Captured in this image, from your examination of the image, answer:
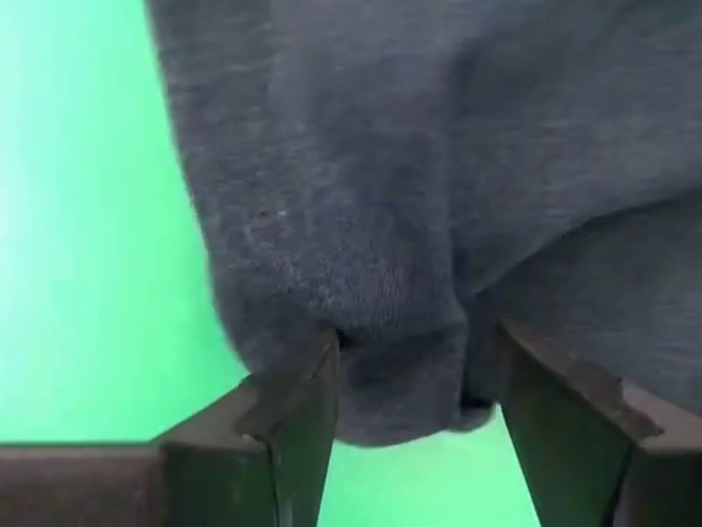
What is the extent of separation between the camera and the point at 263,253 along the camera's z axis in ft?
0.40

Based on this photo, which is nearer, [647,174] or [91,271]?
[647,174]

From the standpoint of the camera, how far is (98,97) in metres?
0.16

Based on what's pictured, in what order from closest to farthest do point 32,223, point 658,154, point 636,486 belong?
point 636,486
point 658,154
point 32,223

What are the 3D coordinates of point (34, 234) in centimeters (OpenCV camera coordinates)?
(-10.4, -0.9, 16.1)

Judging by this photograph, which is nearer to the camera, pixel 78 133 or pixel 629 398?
pixel 629 398

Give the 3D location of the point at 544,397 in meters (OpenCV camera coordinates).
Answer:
(0.035, 0.024, 0.083)

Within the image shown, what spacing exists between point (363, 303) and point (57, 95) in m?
0.12

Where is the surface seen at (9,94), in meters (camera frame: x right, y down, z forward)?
(-0.109, -0.054, 0.157)

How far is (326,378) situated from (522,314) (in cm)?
7.5

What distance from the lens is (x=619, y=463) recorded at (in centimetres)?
6.2

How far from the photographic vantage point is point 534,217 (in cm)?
12.5

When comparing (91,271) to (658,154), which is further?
(91,271)

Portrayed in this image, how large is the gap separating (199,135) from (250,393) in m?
0.07

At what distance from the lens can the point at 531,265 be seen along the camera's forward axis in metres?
0.14

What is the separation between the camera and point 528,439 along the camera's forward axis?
0.303 ft

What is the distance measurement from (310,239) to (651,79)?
9.8cm

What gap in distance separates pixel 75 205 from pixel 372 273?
106 mm

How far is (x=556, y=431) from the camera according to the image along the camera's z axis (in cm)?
7.9

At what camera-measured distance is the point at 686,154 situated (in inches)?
4.68

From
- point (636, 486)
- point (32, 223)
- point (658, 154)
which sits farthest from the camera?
point (32, 223)

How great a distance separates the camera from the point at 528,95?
122 millimetres
